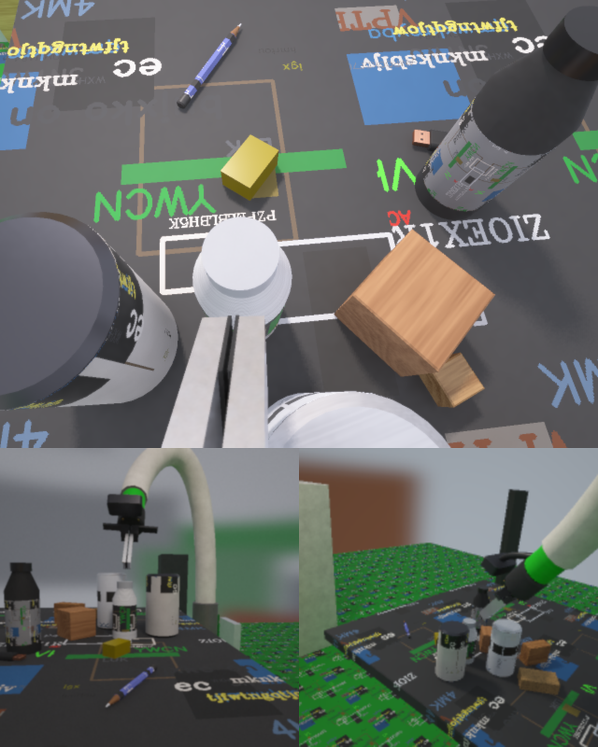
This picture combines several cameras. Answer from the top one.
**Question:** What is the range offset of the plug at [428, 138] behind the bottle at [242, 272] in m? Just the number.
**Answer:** 0.164

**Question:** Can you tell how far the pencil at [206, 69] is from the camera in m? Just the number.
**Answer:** 0.312

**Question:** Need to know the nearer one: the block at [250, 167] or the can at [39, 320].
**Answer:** can

